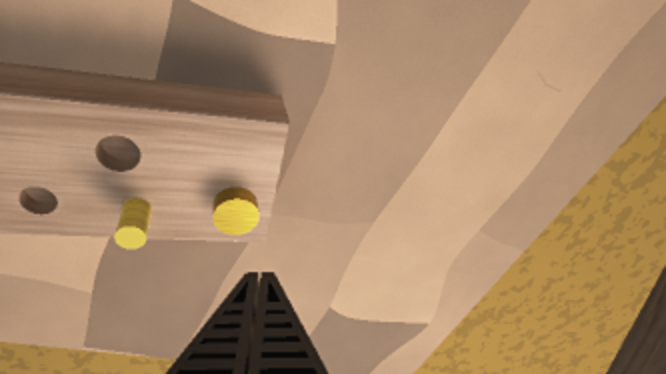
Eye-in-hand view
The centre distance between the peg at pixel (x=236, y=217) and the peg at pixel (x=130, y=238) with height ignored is 0.034 meters.
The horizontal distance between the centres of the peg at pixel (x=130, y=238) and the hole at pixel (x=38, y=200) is 0.031 meters.
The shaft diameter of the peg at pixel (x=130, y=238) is 0.010 meters.
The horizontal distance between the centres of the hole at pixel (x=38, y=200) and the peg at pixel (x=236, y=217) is 0.065 meters.
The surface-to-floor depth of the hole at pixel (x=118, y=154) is 0.008 meters.
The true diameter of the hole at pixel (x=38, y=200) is 0.012 meters.
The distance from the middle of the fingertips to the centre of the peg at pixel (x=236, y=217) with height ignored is 0.025 meters.
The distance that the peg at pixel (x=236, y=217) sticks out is 0.007 meters.
